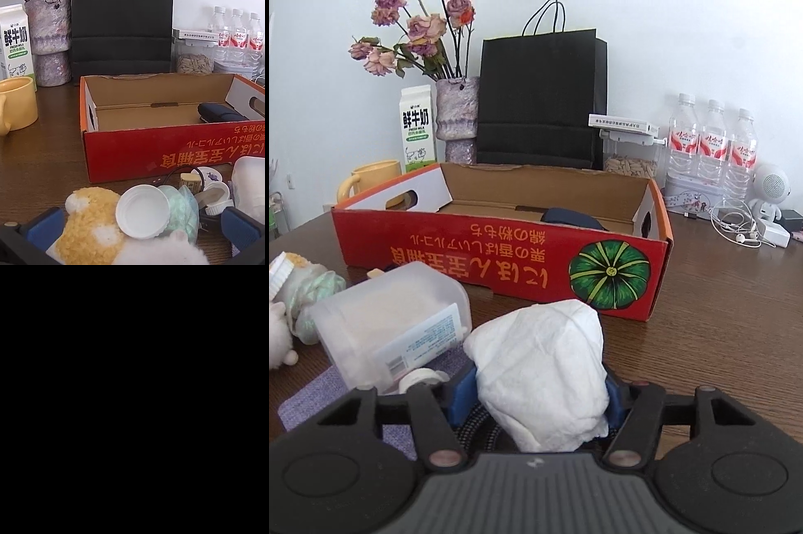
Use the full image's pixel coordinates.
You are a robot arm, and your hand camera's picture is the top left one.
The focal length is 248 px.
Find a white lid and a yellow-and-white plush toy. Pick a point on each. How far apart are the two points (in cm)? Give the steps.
White lid: pixel (142, 211), depth ≈ 17.7 cm
Yellow-and-white plush toy: pixel (91, 235), depth ≈ 16.0 cm
Gap in the image plane ≈ 3.7 cm
Depth gap = 17.7 − 16.0 = 1.7 cm
Total distance = √(gap in the image plane² + depth gap²) = √(3.7² + 1.7²) = 4.1 cm
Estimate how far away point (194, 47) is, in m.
0.59
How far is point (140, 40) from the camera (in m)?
0.58
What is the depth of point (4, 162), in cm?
32.2
